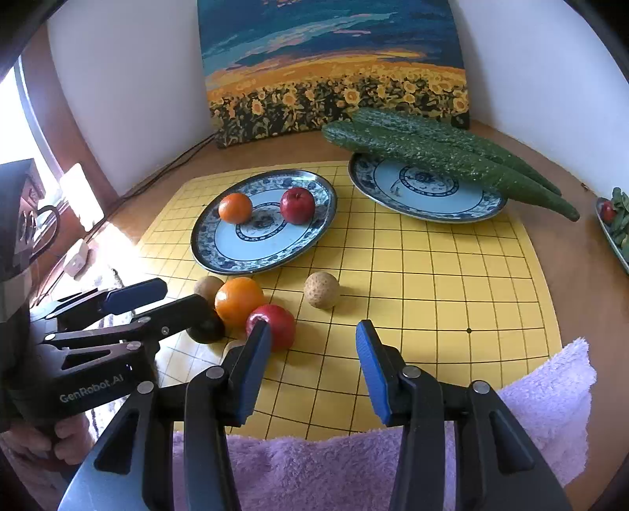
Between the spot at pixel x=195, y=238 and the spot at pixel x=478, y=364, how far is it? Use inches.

~10.2 inches

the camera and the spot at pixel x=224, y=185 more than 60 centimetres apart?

No

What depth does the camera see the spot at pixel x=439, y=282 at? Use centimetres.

~16.0 centimetres

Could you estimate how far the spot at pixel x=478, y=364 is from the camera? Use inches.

~4.6 inches

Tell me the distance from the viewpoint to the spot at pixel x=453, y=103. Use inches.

~12.1 inches

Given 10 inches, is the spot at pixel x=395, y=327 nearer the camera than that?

Yes

